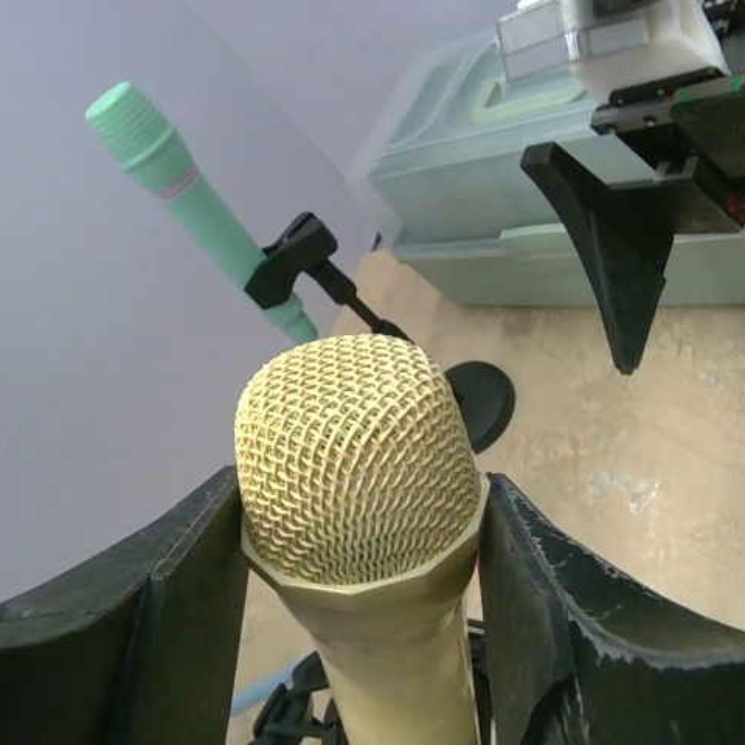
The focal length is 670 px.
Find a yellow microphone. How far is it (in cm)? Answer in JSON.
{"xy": [359, 477], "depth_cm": 11.2}
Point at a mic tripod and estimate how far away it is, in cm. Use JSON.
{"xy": [300, 255], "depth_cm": 51.0}
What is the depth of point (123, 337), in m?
0.691
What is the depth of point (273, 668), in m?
0.650
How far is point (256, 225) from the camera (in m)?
0.834
